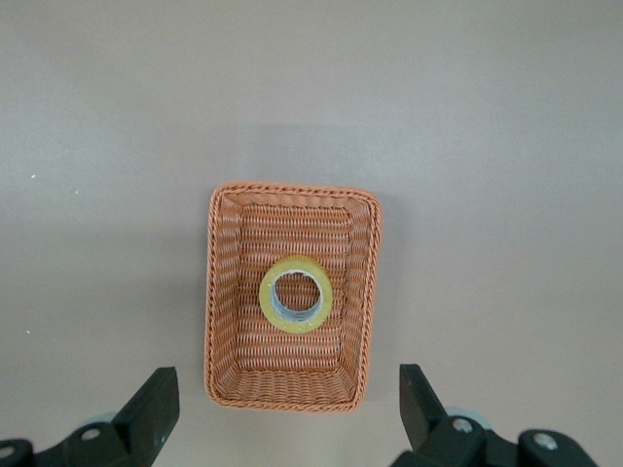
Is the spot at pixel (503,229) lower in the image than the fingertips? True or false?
false

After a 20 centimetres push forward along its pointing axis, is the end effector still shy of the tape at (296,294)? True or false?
true

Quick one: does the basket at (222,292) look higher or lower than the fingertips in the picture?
higher

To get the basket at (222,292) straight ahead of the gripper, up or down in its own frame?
down

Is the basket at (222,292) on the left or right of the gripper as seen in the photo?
left

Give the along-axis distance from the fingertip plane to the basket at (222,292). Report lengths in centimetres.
39.5

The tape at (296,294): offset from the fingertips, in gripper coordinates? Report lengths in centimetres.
left by 1.3 / down by 8.5 / forward by 43.2

